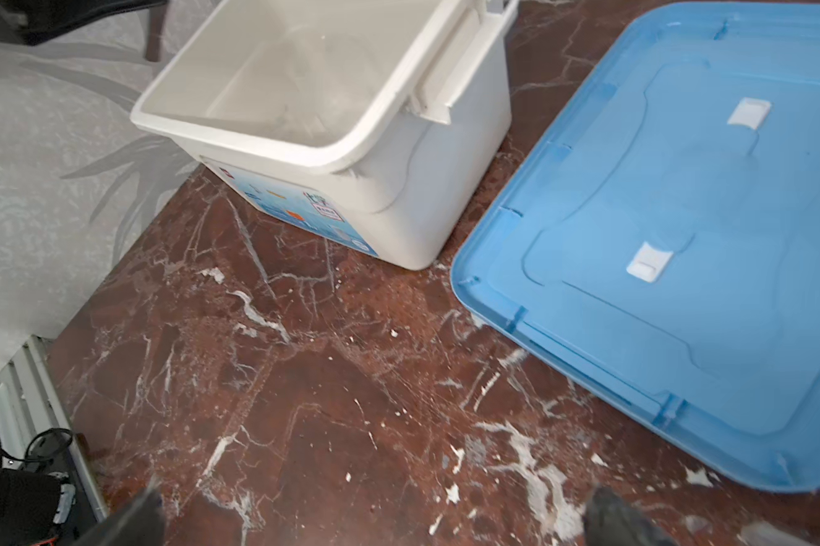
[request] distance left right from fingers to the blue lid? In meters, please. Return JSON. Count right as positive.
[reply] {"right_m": 0.241}
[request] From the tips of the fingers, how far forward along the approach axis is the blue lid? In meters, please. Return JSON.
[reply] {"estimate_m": 0.194}
